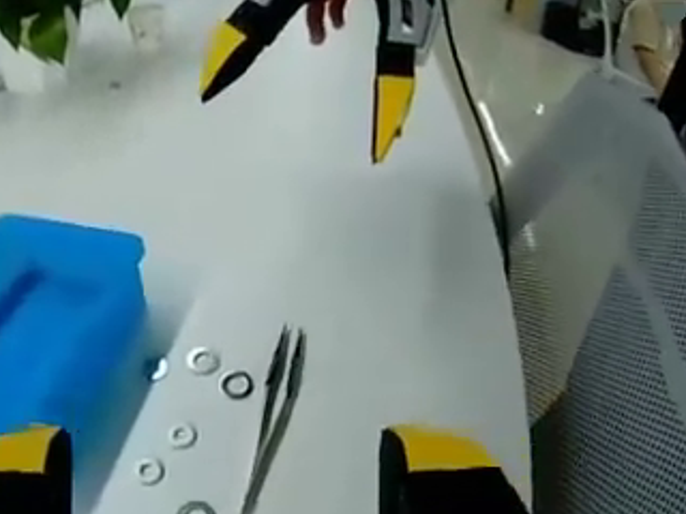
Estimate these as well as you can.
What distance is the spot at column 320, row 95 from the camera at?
57.2 cm
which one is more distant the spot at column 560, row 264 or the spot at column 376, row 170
the spot at column 376, row 170
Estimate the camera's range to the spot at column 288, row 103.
54.0 cm
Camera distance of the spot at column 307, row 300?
30.3 cm
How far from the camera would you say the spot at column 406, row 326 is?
29.6 cm
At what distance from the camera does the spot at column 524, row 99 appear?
280.2 cm
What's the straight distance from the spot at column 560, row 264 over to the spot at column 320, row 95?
37.7 cm
